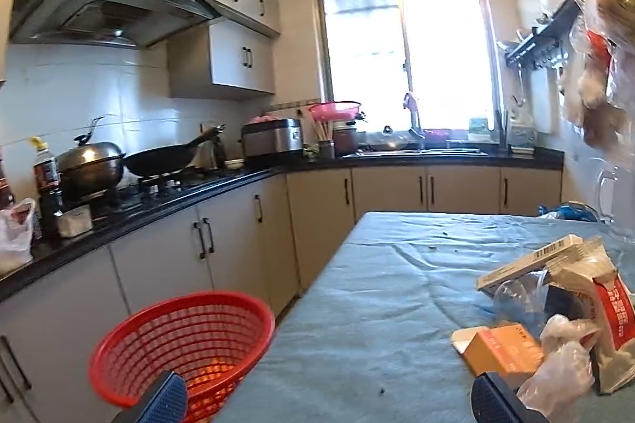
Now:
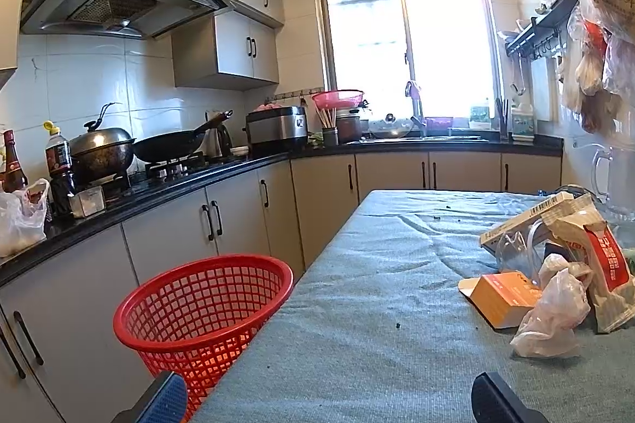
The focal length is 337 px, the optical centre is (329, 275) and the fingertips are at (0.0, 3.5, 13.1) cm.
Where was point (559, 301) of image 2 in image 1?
[561, 378]
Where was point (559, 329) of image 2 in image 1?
[558, 405]
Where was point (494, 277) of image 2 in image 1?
[490, 334]
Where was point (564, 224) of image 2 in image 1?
[571, 274]
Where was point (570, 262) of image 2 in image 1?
[575, 320]
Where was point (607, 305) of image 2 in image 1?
[612, 365]
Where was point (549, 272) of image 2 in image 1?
[551, 339]
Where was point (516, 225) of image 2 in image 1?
[517, 270]
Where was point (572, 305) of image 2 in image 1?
[575, 382]
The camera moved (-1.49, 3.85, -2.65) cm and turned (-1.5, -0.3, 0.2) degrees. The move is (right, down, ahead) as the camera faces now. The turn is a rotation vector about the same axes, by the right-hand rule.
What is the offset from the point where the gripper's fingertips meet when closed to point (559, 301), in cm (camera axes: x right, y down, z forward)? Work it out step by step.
Same point in image 1: (561, 378)
Lens distortion: too large to triangulate
Estimated depth ~ 18.4 cm
Right of the camera ~ 15.2 cm
Down from the camera ~ 1.7 cm
Offset = (right, down, depth) - fingertips = (15.2, 1.7, 18.4) - (0.0, 3.5, 13.1) = (15.2, -1.8, 5.3) cm
Between the fingers? no
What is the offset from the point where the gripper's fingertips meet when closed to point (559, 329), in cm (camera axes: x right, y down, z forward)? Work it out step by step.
Same point in image 1: (558, 405)
Lens distortion: too large to triangulate
Estimated depth ~ 18.5 cm
Right of the camera ~ 15.4 cm
Down from the camera ~ 3.6 cm
Offset = (right, down, depth) - fingertips = (15.4, 3.6, 18.5) - (0.0, 3.5, 13.1) = (15.4, 0.1, 5.4) cm
Between the fingers? no
